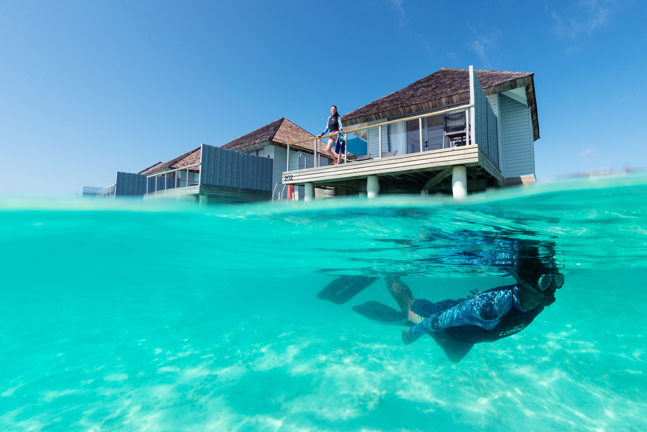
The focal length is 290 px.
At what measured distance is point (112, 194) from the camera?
22.6 meters

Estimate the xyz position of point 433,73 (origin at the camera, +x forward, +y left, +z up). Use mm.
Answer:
(15606, -5859, 7549)

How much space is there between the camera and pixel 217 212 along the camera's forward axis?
21.5 feet

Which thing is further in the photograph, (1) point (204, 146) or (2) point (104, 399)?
(1) point (204, 146)

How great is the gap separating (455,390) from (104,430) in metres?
7.50

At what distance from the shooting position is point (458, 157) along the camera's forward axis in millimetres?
8123

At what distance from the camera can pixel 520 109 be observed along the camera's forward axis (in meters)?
12.9

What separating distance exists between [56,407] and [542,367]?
1245 centimetres

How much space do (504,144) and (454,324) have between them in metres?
10.6

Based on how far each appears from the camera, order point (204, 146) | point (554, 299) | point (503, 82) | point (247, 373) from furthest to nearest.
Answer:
point (204, 146)
point (503, 82)
point (247, 373)
point (554, 299)

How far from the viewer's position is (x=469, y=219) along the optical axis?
19.3 ft

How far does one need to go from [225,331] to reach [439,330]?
32.6ft

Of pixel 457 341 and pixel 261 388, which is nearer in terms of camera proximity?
pixel 457 341

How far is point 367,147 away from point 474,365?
10.5m

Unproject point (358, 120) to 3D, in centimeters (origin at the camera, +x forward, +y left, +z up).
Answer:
(1441, -172, 471)

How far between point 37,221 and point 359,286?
9387mm

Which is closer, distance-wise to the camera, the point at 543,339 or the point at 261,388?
the point at 261,388

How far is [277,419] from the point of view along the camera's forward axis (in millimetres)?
5734

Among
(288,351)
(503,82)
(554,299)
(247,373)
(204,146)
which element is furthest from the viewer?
(204,146)

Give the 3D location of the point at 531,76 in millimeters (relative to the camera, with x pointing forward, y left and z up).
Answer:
(11010, -7825, 5227)

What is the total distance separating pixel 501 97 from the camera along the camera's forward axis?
42.8 ft

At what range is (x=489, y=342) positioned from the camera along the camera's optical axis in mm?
9349

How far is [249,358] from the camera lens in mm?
8997
